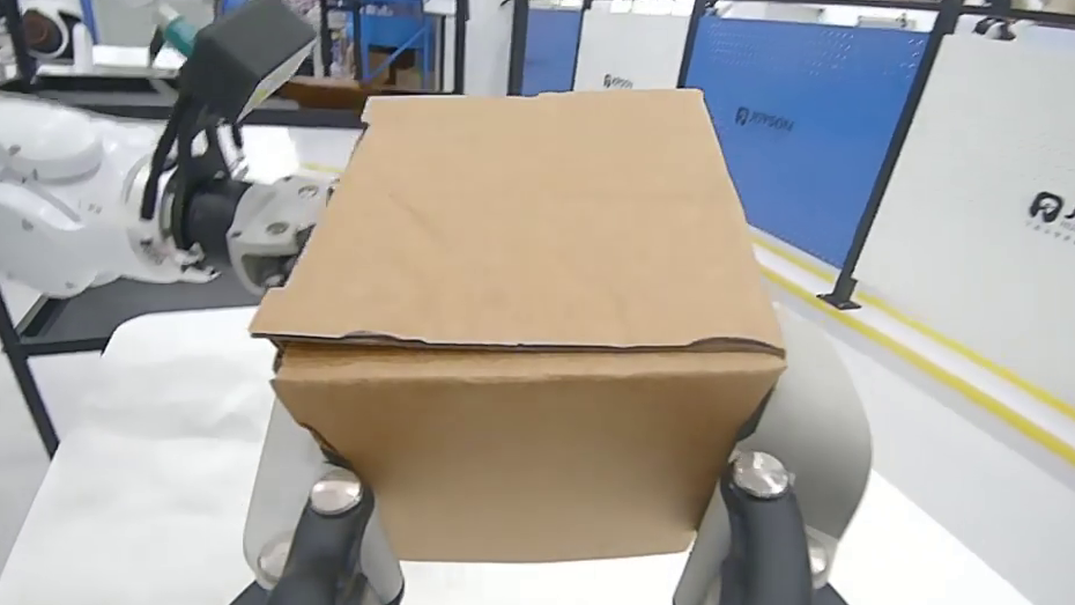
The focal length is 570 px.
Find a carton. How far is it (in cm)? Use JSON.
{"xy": [529, 311], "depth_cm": 8.8}
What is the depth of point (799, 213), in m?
2.527
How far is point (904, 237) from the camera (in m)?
2.114
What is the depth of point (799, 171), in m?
2.484
